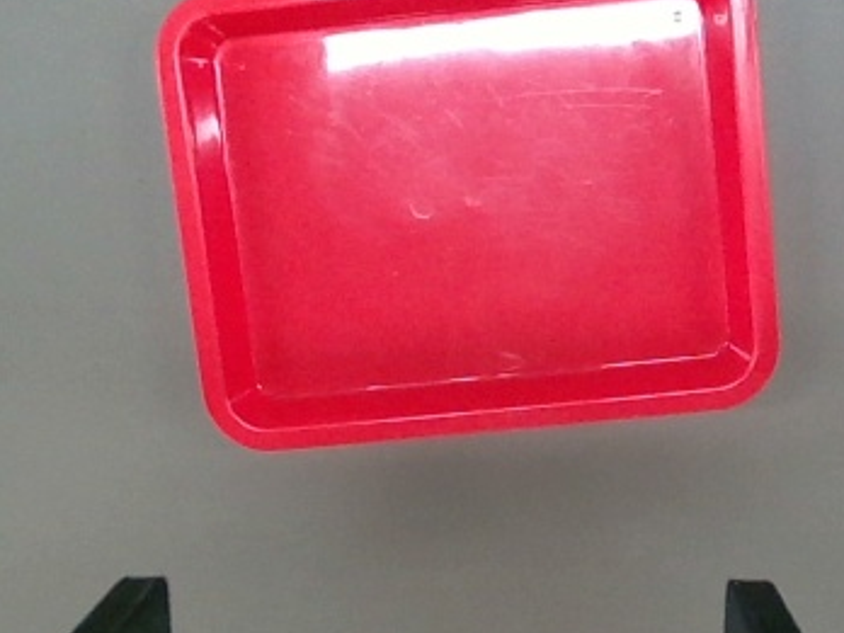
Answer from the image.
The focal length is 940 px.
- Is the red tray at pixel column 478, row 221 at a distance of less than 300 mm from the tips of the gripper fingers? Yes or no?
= No
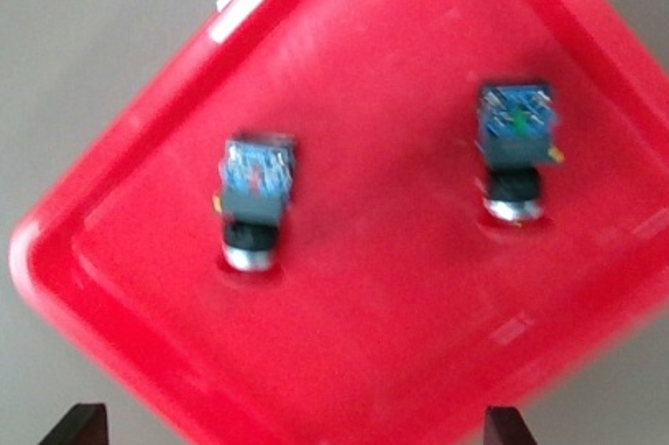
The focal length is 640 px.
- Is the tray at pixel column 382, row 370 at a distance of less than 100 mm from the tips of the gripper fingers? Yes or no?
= No
